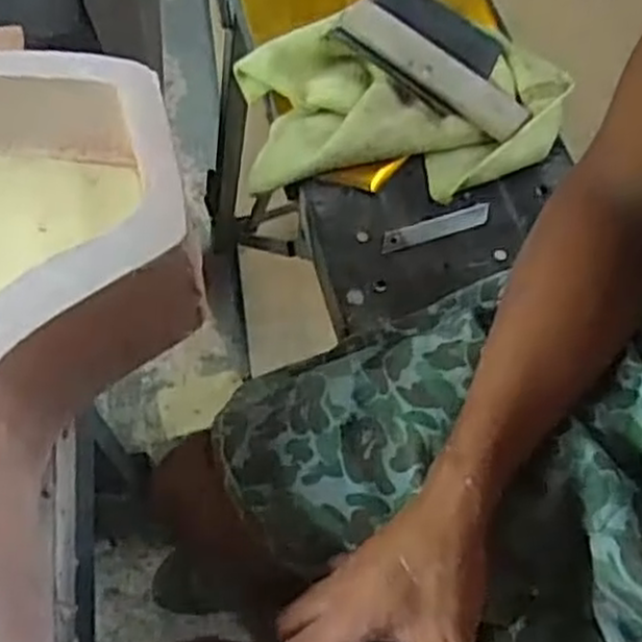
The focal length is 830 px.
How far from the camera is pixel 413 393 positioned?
1.774 ft

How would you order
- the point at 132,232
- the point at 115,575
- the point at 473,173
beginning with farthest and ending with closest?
the point at 115,575 → the point at 473,173 → the point at 132,232

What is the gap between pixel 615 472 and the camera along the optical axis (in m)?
0.481

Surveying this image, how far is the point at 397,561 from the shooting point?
0.457 m

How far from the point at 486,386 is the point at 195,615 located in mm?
913

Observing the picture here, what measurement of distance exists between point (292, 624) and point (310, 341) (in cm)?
94.1

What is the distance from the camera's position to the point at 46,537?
55.9cm

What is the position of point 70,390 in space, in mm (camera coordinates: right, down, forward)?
(-165, 45, 549)

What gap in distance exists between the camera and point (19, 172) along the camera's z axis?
0.621 metres

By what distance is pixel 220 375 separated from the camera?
137.0cm

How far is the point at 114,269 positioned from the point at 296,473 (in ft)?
0.582

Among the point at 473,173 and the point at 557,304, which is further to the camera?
the point at 473,173

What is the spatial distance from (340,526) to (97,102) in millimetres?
333

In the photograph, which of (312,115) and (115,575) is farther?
(115,575)

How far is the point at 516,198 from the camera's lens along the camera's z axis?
74.9cm

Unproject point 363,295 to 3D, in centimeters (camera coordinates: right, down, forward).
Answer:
(3.5, -2.2, 69.7)

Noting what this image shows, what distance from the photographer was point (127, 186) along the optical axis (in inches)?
24.28

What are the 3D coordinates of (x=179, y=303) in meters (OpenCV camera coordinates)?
(-0.094, -0.012, 0.556)

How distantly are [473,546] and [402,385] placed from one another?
0.126 meters

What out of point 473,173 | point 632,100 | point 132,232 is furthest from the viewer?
point 473,173

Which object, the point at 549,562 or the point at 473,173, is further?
the point at 473,173

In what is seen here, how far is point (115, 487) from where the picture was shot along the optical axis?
3.636 feet

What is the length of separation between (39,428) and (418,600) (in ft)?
0.884
